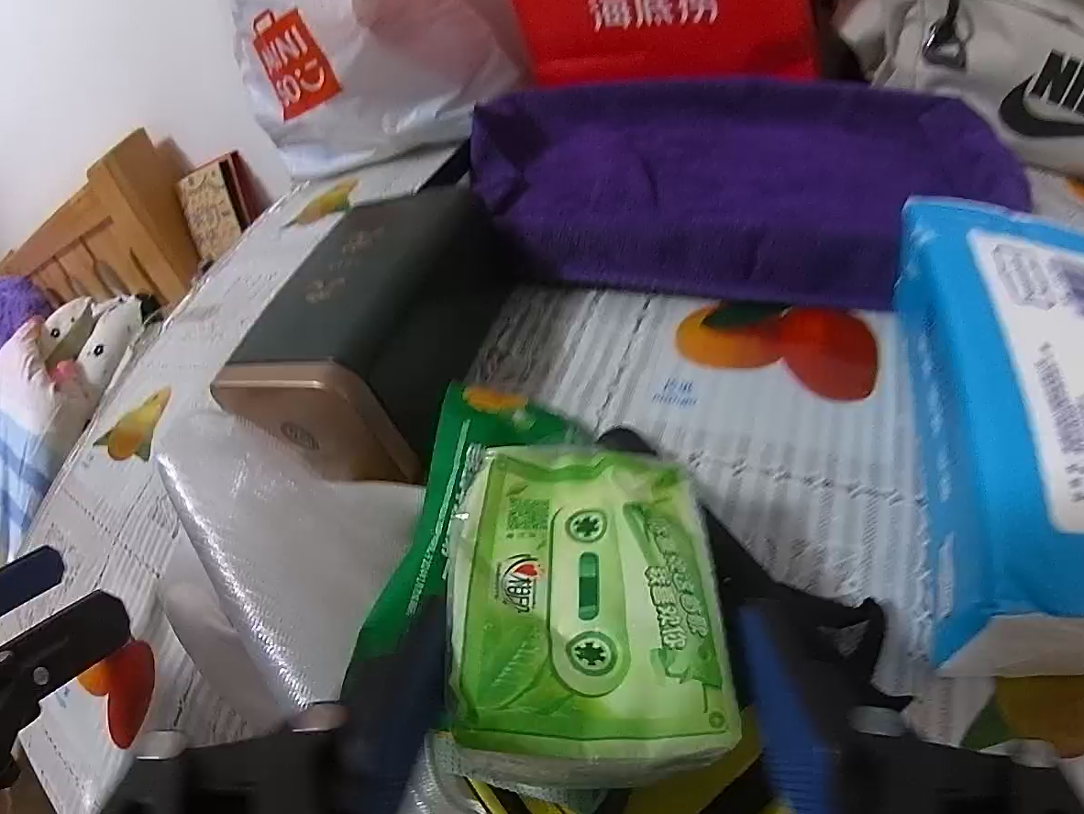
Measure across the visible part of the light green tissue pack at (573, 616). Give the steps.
True size ≈ 5.2 cm
Edge pixels: (452, 617), (720, 615)
Apparent size = sqrt((720 - 452)^2 + (617 - 615)^2) = 268 px
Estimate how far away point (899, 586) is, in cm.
15.3
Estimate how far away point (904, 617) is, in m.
0.147
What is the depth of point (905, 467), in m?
0.175
